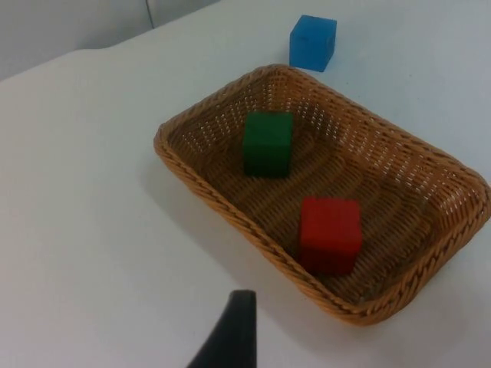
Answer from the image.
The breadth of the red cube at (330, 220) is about 2.0 inches.
